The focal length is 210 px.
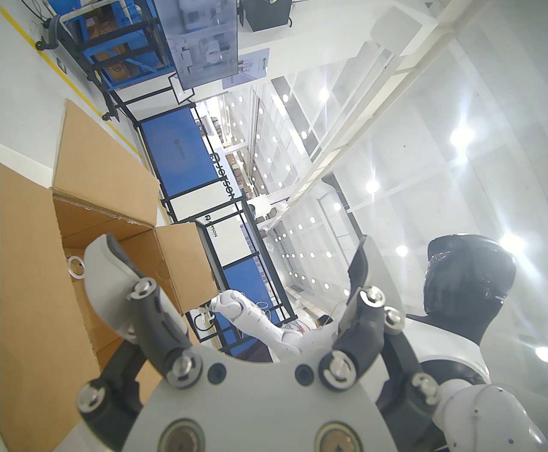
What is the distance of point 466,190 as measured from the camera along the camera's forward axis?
3.73m

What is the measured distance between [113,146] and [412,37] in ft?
17.87

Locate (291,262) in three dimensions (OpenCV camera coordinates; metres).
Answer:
(0.996, 1.104, 6.860)

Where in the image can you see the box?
[30, 239]

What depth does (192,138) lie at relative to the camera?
3443 mm

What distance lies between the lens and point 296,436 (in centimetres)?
4.7

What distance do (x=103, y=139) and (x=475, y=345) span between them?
79.1 cm

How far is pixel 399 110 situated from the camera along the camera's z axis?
422.7cm

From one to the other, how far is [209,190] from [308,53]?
3054 mm

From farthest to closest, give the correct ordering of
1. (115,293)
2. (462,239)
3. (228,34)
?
(228,34) → (462,239) → (115,293)

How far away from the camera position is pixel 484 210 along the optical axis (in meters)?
3.67

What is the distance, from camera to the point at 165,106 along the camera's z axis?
3294mm

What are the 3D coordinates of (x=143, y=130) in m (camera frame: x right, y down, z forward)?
(-2.008, -1.678, 3.378)

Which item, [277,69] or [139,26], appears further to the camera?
[277,69]

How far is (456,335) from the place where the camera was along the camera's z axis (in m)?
0.41

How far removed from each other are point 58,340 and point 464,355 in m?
0.61

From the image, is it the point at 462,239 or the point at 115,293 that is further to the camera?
the point at 462,239

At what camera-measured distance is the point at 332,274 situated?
632.7cm
